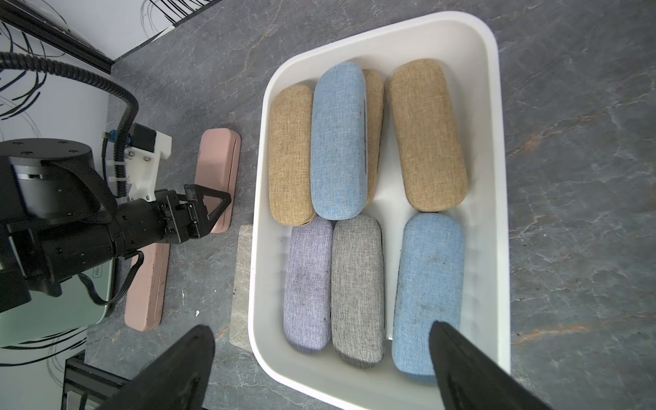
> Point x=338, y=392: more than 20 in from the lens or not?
no
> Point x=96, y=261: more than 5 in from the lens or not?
yes
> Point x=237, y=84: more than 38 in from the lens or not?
no
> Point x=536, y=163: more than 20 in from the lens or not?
no
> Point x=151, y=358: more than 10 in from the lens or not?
yes
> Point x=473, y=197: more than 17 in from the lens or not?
no
